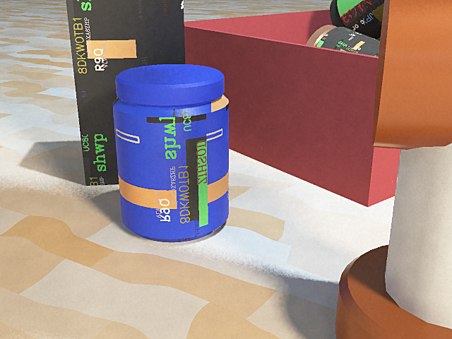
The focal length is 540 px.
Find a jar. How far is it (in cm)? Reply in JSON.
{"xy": [172, 150], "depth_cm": 35.2}
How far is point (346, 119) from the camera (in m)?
0.433
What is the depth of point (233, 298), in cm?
32.0
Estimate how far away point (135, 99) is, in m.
0.347
